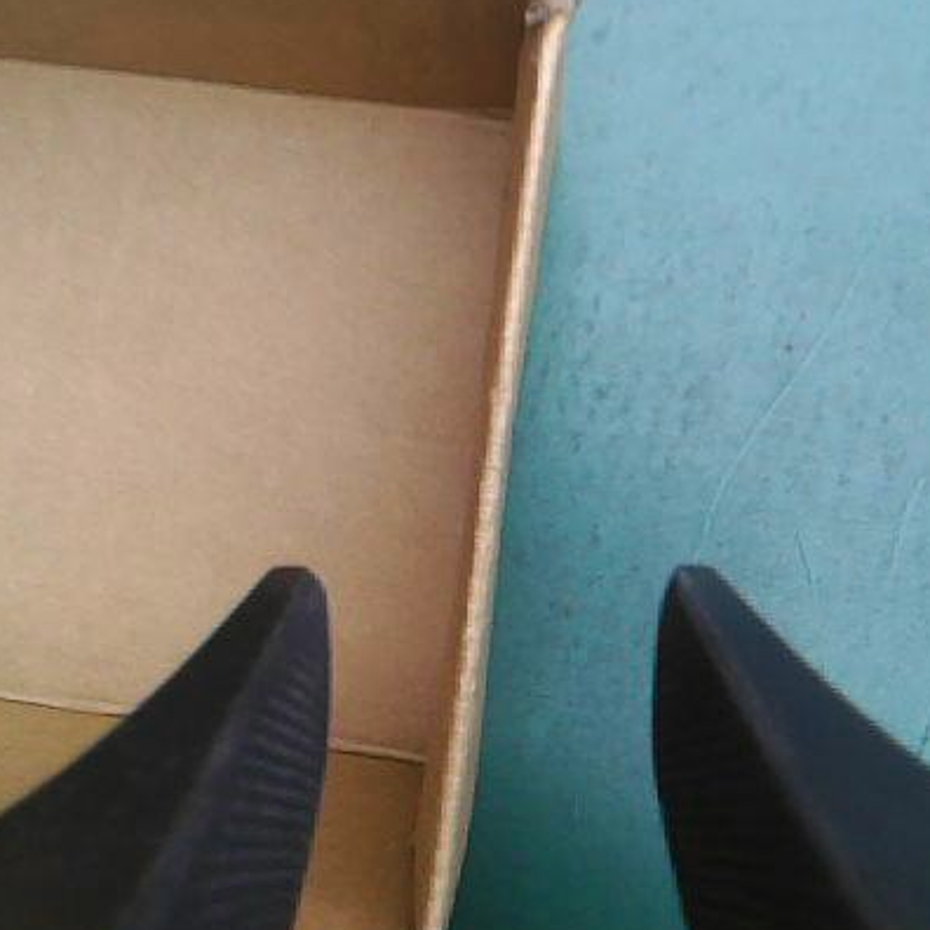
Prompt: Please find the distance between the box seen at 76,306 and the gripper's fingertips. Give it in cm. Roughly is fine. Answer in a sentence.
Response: I estimate 23 centimetres.

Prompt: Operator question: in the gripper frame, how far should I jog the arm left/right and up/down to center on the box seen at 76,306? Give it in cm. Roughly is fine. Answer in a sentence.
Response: The gripper should go 11 centimetres left and 3 centimetres down.

